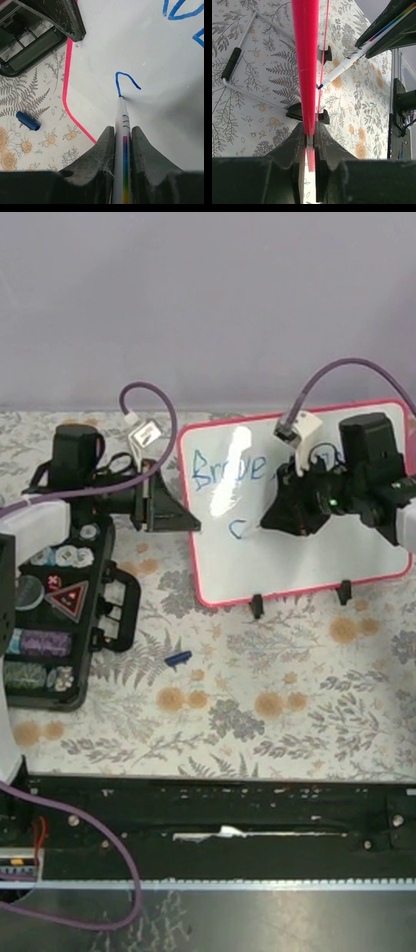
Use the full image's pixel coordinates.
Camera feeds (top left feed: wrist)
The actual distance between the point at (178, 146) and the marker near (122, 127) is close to 6.3 cm.
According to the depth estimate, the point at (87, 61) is 21.4 cm from the camera.
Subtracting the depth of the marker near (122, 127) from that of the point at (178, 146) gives 3.6 cm.
